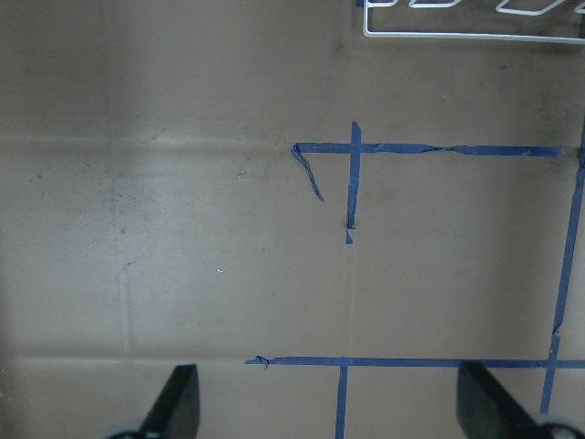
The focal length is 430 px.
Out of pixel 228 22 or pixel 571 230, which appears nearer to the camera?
pixel 228 22

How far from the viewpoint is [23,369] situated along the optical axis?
0.489 m

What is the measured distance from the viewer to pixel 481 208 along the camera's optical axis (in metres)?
0.455

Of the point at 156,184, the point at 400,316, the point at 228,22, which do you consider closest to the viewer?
the point at 228,22

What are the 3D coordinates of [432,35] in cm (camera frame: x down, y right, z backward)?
(-18.1, 13.6, -41.7)

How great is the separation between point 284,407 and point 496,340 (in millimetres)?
257

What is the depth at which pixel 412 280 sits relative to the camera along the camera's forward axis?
18.52 inches

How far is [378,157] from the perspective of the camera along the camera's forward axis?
0.443 m

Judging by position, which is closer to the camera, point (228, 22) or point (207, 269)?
point (228, 22)

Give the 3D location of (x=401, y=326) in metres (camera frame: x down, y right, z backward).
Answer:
(0.122, 0.121, -0.481)

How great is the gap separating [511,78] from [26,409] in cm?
65.4

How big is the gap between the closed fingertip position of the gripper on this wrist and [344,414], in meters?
0.387

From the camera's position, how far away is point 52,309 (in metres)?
0.474

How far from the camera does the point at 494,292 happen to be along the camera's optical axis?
47.4 centimetres

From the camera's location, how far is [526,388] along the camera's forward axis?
1.632 feet

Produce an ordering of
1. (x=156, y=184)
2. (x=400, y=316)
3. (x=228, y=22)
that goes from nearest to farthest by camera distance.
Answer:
(x=228, y=22) → (x=156, y=184) → (x=400, y=316)

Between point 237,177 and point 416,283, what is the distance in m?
0.228

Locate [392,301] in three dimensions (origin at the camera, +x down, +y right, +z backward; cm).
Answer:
(9.1, 11.0, -47.5)

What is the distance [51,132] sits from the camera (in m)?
0.435

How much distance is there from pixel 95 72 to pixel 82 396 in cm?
36.5

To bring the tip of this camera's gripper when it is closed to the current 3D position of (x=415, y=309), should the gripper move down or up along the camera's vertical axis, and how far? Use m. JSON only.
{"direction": "down", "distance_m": 0.043}

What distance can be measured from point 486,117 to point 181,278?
0.365 metres

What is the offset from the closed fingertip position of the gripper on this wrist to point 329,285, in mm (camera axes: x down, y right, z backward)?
(16, 27, -311)

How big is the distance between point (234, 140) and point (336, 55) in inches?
5.24

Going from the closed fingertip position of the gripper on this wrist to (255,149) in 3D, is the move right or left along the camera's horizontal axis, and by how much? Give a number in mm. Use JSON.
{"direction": "left", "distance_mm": 52}

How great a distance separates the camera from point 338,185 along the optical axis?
449 mm

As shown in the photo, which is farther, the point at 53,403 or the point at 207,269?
the point at 53,403
